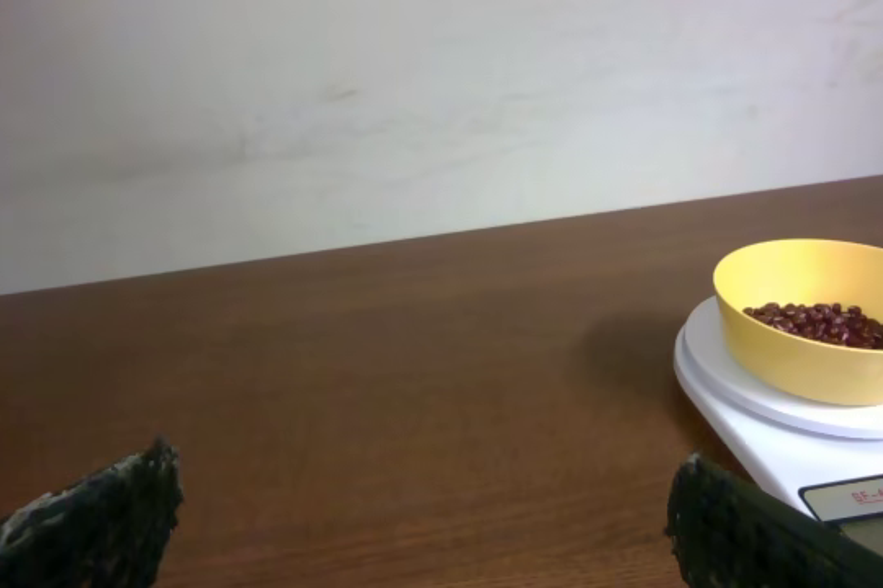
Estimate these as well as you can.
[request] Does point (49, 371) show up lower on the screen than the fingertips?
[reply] no
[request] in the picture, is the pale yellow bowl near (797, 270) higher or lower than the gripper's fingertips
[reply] higher
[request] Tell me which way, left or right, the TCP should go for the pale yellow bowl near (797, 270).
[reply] right
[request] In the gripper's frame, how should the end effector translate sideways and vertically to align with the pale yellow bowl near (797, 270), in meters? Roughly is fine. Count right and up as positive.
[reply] [0.24, -0.06]
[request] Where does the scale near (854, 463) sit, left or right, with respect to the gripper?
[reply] right
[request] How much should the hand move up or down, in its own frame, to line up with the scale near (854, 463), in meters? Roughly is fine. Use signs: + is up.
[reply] -0.12
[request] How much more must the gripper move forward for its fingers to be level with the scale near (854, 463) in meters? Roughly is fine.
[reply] 0.13
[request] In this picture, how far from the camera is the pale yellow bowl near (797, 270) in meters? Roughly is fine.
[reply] 0.34
